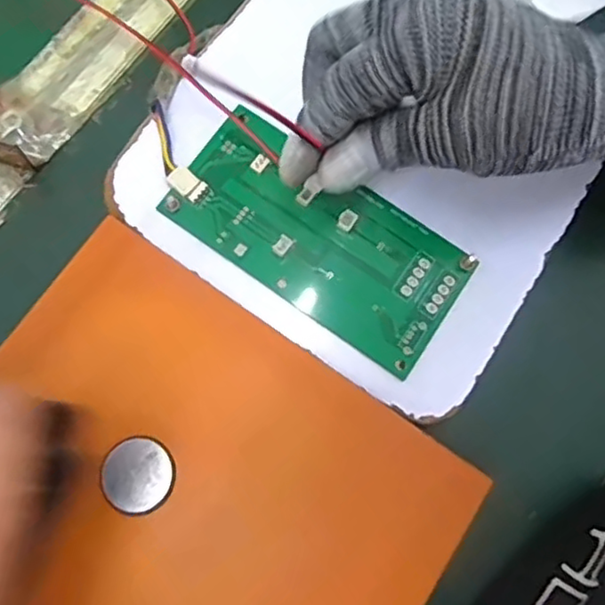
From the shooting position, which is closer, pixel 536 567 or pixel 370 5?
pixel 370 5

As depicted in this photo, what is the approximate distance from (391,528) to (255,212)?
14.7 centimetres

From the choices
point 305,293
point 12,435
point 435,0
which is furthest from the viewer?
point 305,293

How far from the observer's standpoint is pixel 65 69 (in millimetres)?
324

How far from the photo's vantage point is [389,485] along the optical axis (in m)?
0.28

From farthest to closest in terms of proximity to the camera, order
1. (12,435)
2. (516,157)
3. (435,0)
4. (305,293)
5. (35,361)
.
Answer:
(305,293), (35,361), (516,157), (435,0), (12,435)

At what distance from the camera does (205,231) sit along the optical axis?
0.29m

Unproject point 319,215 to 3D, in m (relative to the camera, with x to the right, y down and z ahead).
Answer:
(0.008, -0.040, 0.297)

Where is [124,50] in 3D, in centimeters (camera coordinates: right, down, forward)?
(-9.4, -13.2, 32.8)

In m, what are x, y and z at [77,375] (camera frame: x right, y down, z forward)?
(-0.093, 0.030, 0.270)

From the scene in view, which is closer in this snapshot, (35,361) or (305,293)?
(35,361)

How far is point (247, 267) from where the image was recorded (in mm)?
292

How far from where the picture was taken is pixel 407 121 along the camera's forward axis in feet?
0.78

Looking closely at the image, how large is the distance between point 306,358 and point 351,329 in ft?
0.08

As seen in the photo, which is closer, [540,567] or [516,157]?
[516,157]

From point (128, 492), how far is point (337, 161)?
15.5 centimetres

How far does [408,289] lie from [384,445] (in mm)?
68

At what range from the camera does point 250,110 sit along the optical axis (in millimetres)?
305

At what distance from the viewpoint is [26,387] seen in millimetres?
258

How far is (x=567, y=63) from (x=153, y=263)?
0.605 feet

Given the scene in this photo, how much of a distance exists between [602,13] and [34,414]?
0.34m

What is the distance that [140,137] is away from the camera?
11.90 inches

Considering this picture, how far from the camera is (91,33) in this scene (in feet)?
1.08
